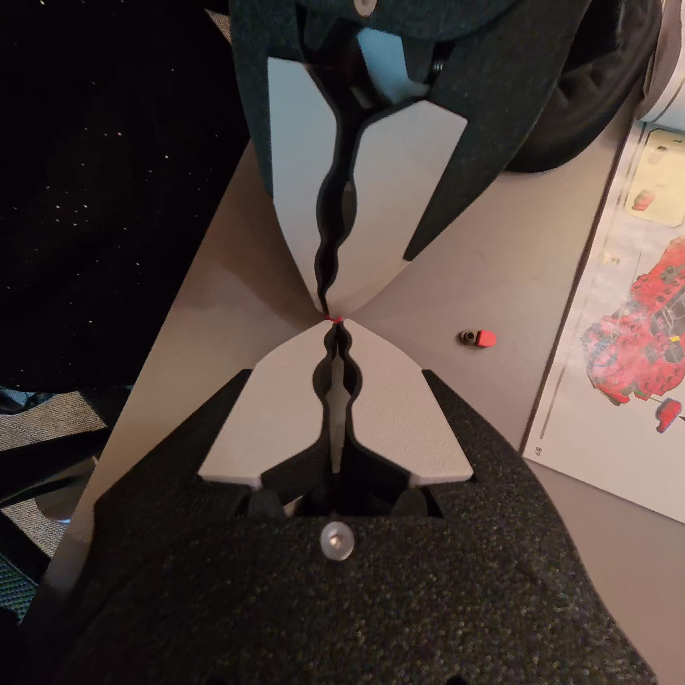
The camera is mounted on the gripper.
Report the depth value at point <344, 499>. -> roughly 142 mm
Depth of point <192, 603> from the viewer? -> roughly 43 mm
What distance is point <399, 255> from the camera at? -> roughly 100 mm
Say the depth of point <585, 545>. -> roughly 129 mm
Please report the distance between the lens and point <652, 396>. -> roughly 135 mm
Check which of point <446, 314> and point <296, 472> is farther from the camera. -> point <446, 314>
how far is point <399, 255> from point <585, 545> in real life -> roughly 154 mm
